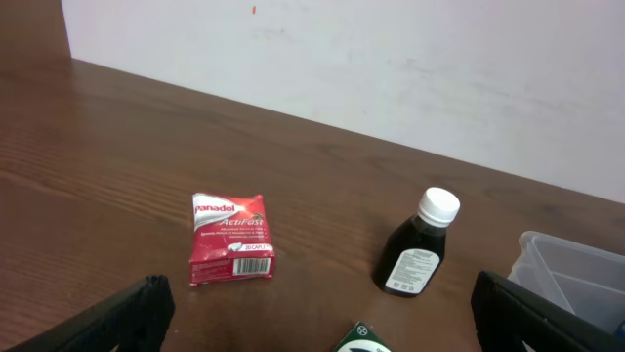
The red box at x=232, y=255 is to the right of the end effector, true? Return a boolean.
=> False
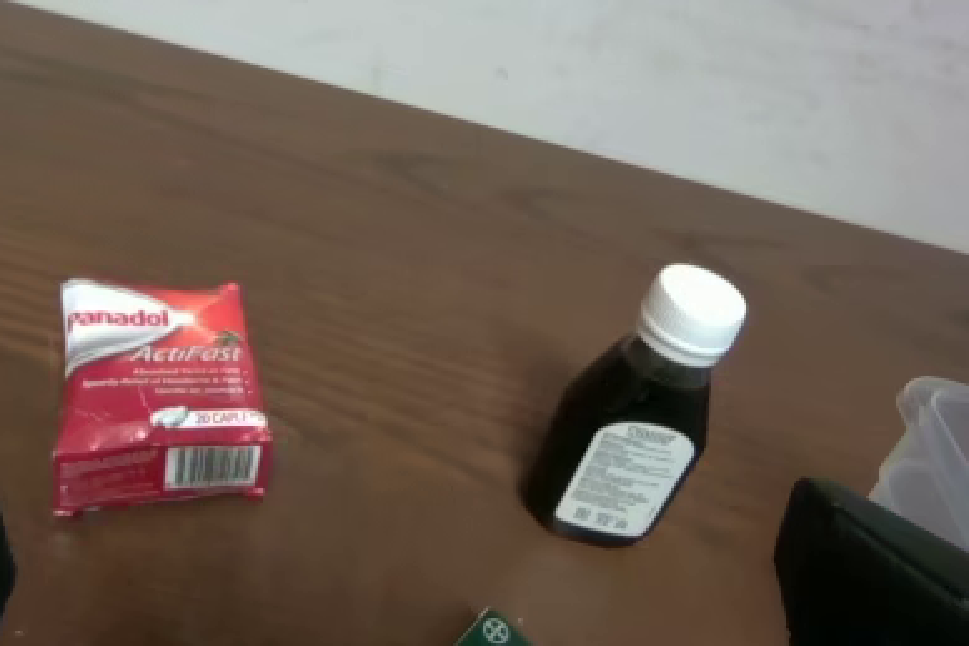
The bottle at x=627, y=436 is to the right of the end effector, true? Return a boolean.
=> True
